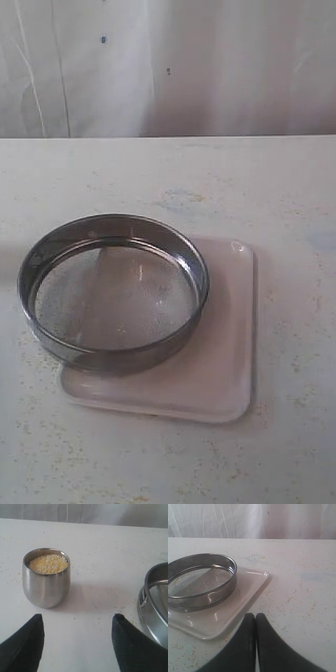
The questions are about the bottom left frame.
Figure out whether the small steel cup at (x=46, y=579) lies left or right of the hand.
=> left
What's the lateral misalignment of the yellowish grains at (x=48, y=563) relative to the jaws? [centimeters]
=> left 4.2 cm
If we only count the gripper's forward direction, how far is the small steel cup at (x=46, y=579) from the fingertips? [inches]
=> around 4.6 in
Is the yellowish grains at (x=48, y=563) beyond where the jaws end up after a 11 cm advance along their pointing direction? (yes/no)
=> yes
